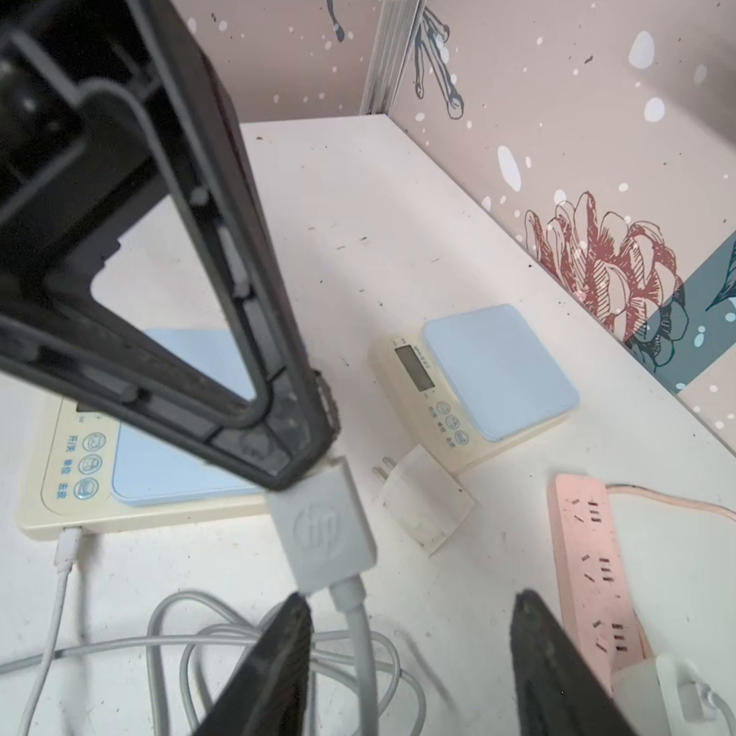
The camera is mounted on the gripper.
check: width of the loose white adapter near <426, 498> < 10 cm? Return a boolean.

true

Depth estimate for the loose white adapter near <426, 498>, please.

I'd say 0.302 m.

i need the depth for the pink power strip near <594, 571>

About 0.335 m from the camera.

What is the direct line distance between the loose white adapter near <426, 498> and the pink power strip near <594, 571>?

Close to 0.144 m.

